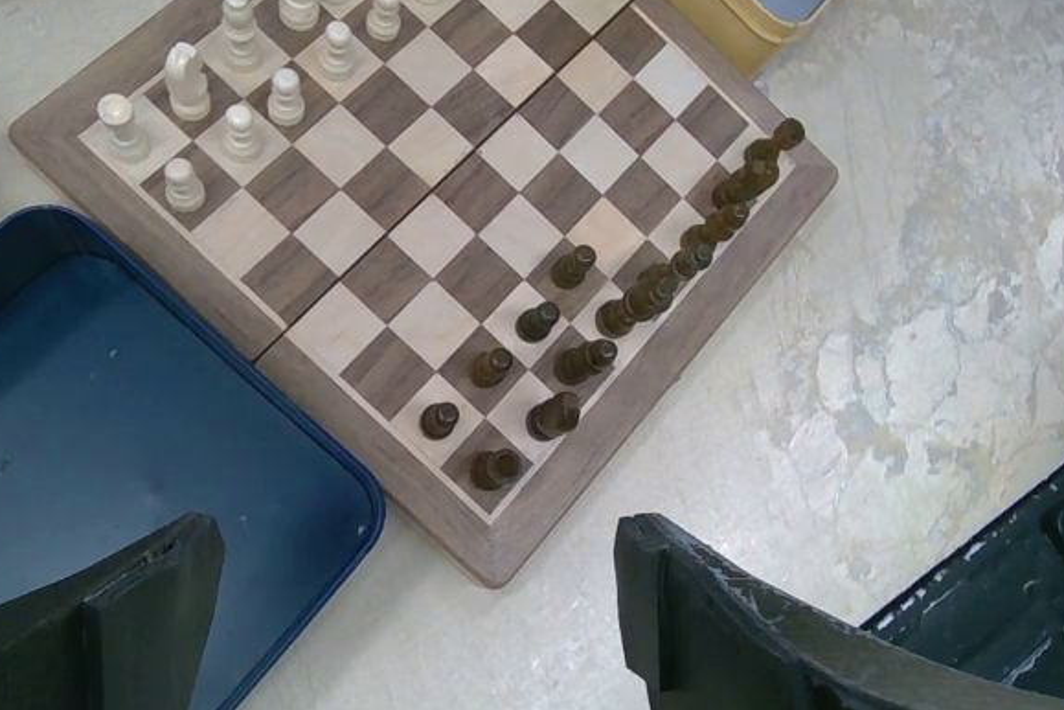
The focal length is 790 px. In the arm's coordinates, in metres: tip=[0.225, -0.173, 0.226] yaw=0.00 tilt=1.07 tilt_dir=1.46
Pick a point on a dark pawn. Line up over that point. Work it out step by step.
Dark pawn: at (557, 412)
Where the gripper would land: (360, 557)
Offset right in the image ~ 0.080 m
Offset up in the image ~ 0.060 m
Image right, in the arm's axes = (cos(yaw), sin(yaw)) = (cos(0.00), sin(0.00)) = (1.000, 0.000)
Image up, in the arm's axes = (-sin(yaw), cos(yaw)) = (0.000, 1.000)
Move = offset right * image right + offset up * image up = 0.080 * (1.000, 0.000) + 0.060 * (0.000, 1.000) = (0.080, 0.060) m
Goal = tip + move = (0.225, -0.173) + (0.080, 0.060) = (0.305, -0.113) m
Distance to move = sqrt(0.080**2 + 0.060**2) = 0.100 m
Lined up already (within 0.02 m)? 0.100 >= 0.02, so no
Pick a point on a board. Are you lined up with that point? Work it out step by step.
Board: at (362, 252)
Where the gripper would land: (360, 557)
Offset right in the image ~ -0.002 m
Offset up in the image ~ 0.133 m
Image right, in the arm's axes = (cos(yaw), sin(yaw)) = (cos(0.00), sin(0.00)) = (1.000, 0.000)
Image up, in the arm's axes = (-sin(yaw), cos(yaw)) = (0.000, 1.000)
Move = offset right * image right + offset up * image up = -0.002 * (1.000, 0.000) + 0.133 * (0.000, 1.000) = (-0.002, 0.133) m
Goal = tip + move = (0.225, -0.173) + (-0.002, 0.133) = (0.223, -0.040) m
Distance to move = sqrt((-0.002)**2 + 0.133**2) = 0.133 m
Lined up (within 0.02 m)? 0.133 >= 0.02, so no
